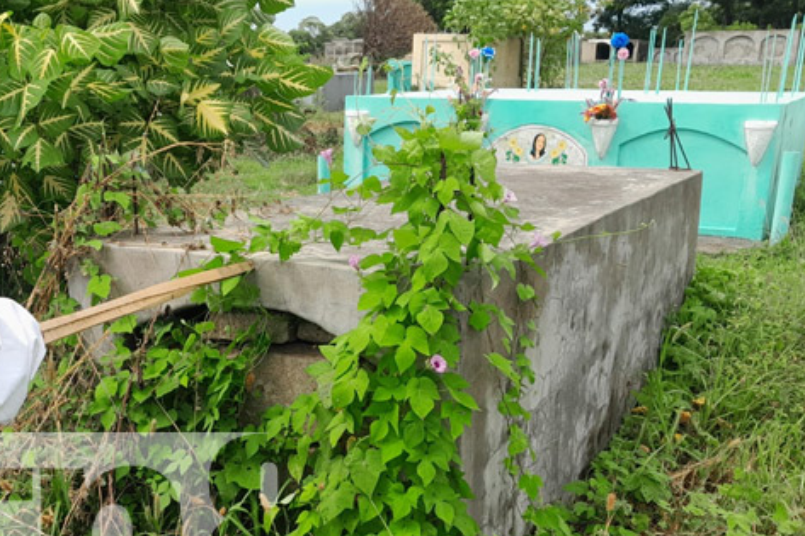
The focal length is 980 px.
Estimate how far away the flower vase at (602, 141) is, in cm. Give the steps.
Edges: (602, 119), (602, 159)
Physical span ≈ 30.0 cm
Apparent span = 159 - 119 = 40 px
Distance = focal length · physical span / apparent span = 980 · 30.0 / 40 = 735.0 cm
